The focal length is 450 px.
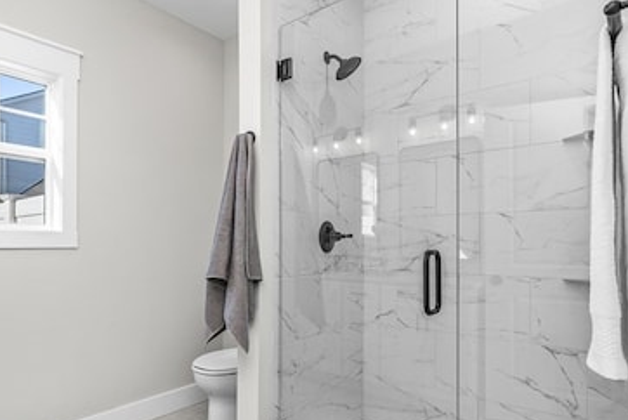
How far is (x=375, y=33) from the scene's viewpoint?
8.60 ft

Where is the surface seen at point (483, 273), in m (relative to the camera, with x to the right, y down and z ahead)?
(0.69, 0.28, 2.12)

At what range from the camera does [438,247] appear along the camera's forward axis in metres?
2.16

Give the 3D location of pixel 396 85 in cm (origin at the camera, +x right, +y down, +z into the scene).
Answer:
(36, -60, 237)

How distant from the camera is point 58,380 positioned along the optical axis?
211 cm

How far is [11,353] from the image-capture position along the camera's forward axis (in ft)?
6.30

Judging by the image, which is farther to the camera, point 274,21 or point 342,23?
point 342,23

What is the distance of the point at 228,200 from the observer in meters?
1.92

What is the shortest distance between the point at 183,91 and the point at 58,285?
60.3 inches

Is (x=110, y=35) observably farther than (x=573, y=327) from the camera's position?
Yes

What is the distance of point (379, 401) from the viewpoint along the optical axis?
2.46 meters

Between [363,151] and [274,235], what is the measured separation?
26.5 inches

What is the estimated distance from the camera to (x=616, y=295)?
1.29m

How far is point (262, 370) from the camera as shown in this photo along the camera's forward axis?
186cm

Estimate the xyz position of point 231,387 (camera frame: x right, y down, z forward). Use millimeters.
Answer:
(-452, 948, 2323)

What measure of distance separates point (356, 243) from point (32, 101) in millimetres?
1891

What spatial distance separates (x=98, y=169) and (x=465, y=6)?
6.44ft

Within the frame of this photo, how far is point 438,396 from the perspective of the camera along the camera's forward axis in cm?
231

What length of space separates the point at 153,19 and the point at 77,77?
2.47 feet

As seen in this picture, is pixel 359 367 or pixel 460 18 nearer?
pixel 460 18

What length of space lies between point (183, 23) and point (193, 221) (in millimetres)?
1357
